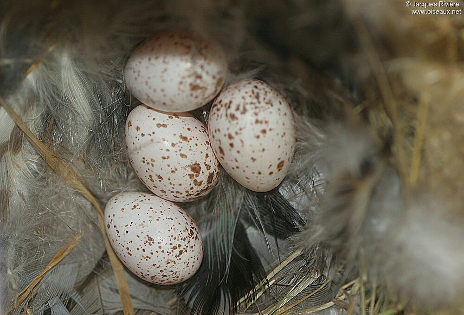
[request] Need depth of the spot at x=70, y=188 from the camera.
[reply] 7.9 centimetres.
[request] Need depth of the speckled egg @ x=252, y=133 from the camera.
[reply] 6.8 centimetres.
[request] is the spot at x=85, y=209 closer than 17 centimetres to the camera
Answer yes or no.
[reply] Yes.
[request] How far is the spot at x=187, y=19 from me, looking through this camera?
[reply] 6.4 centimetres.
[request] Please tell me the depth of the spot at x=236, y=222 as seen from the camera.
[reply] 8.2 centimetres.
